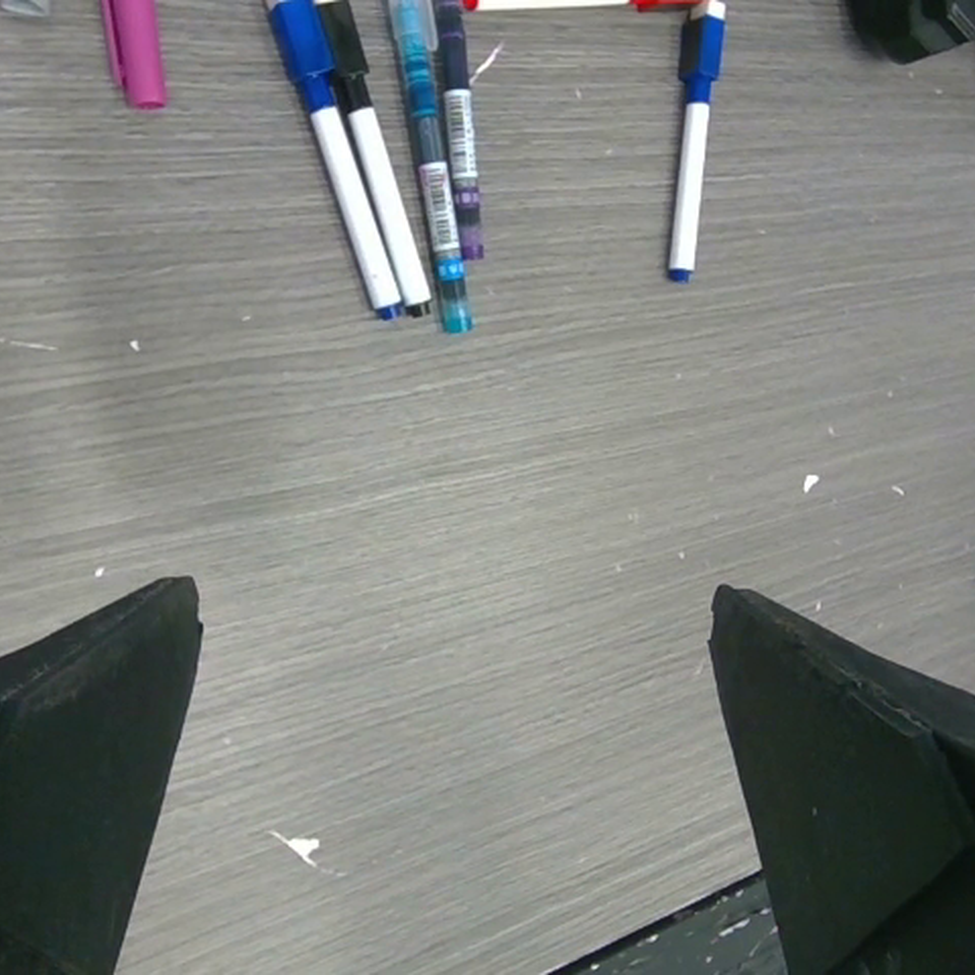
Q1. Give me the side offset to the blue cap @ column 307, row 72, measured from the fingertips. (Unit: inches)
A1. left 1.9

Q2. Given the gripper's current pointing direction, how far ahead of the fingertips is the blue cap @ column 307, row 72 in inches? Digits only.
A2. 7.9

